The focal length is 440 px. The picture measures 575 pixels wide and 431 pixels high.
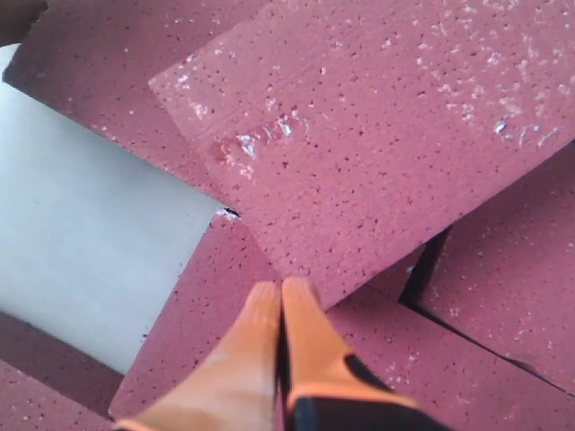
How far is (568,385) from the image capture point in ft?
0.745

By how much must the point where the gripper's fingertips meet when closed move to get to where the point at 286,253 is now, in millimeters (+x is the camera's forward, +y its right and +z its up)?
(63, 0, 8)

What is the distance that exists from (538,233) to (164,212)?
0.694ft

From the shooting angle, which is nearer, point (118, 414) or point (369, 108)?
point (369, 108)

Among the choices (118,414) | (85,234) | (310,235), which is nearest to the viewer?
(310,235)

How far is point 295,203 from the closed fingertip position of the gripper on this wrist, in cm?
7.1

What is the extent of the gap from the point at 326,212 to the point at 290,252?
2.2 cm

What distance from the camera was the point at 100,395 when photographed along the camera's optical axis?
239 mm

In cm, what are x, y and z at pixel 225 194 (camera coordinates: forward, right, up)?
(18.6, -2.6, 0.0)

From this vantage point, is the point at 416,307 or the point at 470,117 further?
the point at 416,307

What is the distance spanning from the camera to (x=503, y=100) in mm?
186

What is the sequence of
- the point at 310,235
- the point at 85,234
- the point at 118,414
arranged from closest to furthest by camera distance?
the point at 310,235
the point at 118,414
the point at 85,234

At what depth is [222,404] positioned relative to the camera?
64 mm

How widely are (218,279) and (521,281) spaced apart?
15.6cm

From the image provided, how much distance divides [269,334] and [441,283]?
165 millimetres

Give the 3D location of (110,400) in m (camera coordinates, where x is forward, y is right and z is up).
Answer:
(0.240, -0.095, -0.110)

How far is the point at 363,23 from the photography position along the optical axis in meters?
0.189

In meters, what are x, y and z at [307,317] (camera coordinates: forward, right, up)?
(0.095, 0.004, -0.026)

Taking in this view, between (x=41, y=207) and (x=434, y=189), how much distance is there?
0.232 m

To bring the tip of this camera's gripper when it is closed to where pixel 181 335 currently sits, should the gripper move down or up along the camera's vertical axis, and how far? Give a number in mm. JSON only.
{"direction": "down", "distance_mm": 40}

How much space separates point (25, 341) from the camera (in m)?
0.255

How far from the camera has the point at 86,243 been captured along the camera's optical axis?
27.6cm

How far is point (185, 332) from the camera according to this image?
8.92 inches

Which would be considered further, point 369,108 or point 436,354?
point 436,354

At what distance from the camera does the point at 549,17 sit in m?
0.188

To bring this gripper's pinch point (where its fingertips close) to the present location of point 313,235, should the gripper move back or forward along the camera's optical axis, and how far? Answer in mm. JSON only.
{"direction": "forward", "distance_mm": 63}

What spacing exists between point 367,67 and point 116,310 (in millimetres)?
206
